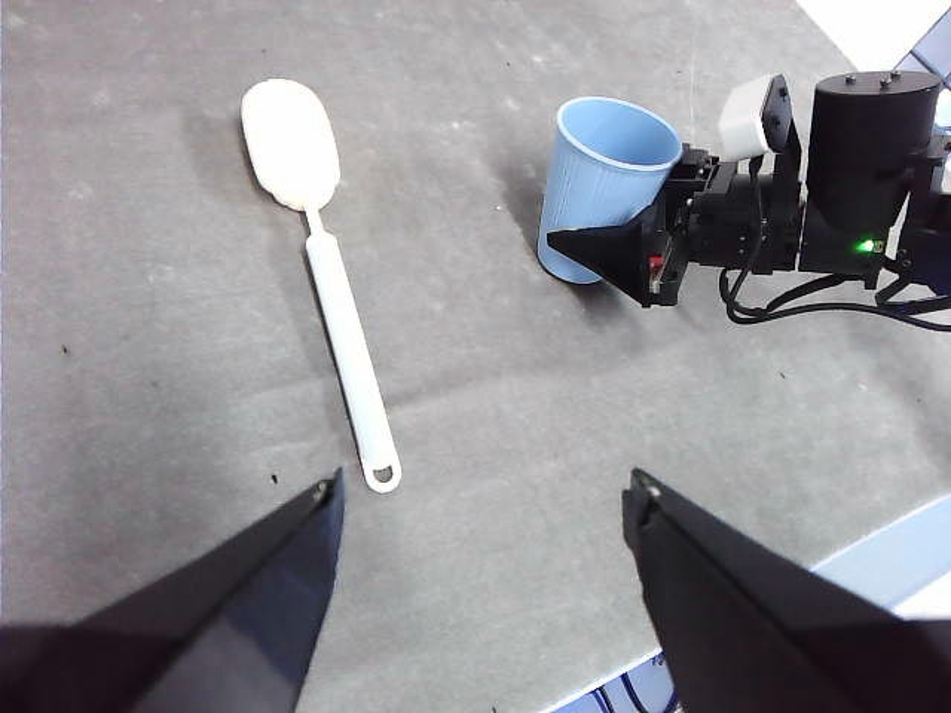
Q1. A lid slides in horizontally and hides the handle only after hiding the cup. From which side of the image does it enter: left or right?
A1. right

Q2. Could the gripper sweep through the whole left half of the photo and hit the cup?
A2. no

